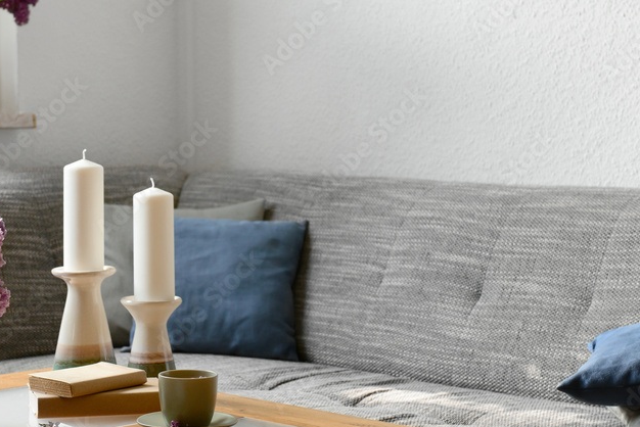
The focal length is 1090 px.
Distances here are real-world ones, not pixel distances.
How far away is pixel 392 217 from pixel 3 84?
124 centimetres

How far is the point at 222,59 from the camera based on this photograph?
3263mm

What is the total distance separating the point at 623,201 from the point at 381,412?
670 millimetres

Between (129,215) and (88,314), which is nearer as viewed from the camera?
(88,314)

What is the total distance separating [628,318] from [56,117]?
1.74 metres

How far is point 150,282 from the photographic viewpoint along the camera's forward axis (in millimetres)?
1493

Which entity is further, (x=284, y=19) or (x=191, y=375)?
(x=284, y=19)

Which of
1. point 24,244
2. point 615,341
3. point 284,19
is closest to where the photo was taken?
point 615,341

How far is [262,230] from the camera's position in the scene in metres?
2.57

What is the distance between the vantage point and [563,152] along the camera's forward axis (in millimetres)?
2519

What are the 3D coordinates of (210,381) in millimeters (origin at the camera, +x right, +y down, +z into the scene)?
(-136, 208, 1347)

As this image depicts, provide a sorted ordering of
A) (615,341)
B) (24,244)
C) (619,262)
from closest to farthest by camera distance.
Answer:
(615,341)
(619,262)
(24,244)

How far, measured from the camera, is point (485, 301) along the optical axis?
2268 mm

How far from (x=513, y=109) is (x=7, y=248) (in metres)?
1.24

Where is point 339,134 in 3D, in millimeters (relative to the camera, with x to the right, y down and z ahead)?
(54, -216, 2965)

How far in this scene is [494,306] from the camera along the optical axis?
225 cm

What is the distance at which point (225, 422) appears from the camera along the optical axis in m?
1.40

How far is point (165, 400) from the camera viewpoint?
1.35 metres

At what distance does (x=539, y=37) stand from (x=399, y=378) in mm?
863

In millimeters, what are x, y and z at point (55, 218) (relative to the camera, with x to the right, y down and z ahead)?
(-647, 12, 2628)

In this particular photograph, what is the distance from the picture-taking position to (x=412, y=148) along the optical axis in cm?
280

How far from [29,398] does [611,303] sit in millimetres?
1112

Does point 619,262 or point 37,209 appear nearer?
point 619,262
